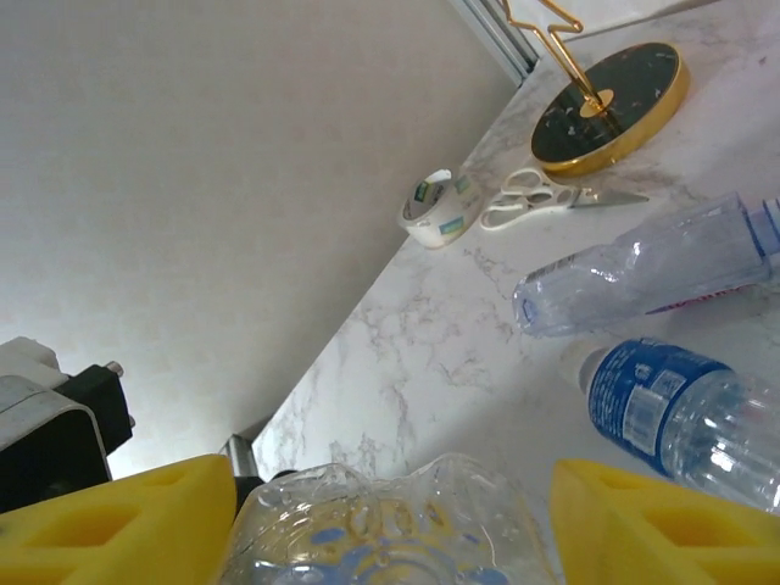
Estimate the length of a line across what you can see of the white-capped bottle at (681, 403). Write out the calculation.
True span ~ 6.0 cm
Edge pixels: (657, 470), (700, 355)
Span in the image = sqrt((700 - 657)**2 + (470 - 355)**2) = 123 px
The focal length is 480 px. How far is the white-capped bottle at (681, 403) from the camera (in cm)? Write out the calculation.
Distance from the camera = focal length * true span / span in the image = 480 * 6.0 / 123 = 23.4 cm
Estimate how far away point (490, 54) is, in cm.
72.6
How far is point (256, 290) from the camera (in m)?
0.676
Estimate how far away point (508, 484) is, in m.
0.330
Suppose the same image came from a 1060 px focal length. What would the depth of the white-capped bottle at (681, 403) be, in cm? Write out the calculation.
Distance from the camera = focal length * true span / span in the image = 1060 * 6.0 / 123 = 51.7 cm
